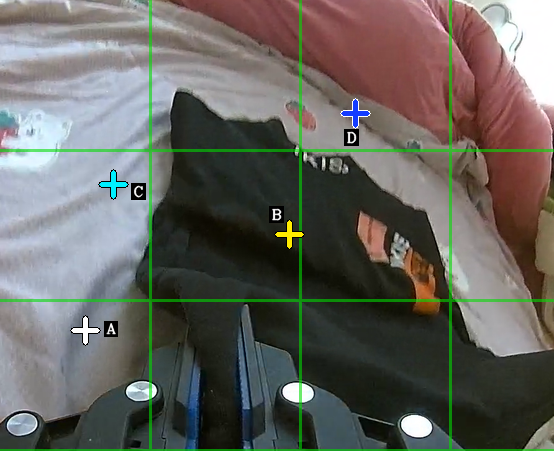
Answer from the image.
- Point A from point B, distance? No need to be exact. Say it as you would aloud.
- One hundred ninety-four millimetres
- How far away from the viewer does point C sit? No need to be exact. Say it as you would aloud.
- Two hundred eighty-two millimetres
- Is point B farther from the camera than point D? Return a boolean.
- False
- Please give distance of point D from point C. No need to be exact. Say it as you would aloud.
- Five hundred fourteen millimetres
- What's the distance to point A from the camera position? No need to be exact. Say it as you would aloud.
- One hundred ninety-one millimetres
